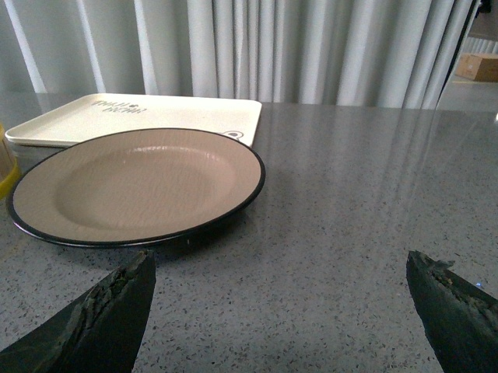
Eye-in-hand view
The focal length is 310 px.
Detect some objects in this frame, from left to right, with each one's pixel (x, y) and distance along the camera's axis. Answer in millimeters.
1. yellow cup: [10, 172]; 353 mm
2. cream tray: [90, 116]; 592 mm
3. brown plate: [150, 186]; 328 mm
4. white curtain: [380, 53]; 666 mm

